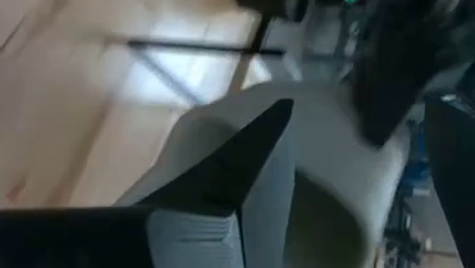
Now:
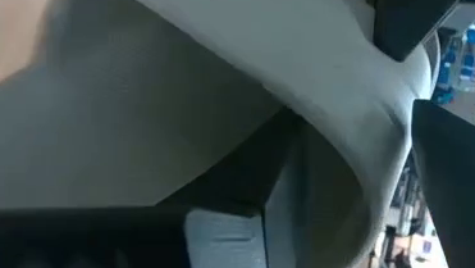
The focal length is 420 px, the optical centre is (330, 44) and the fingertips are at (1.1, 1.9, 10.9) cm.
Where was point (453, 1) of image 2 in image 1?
[412, 104]
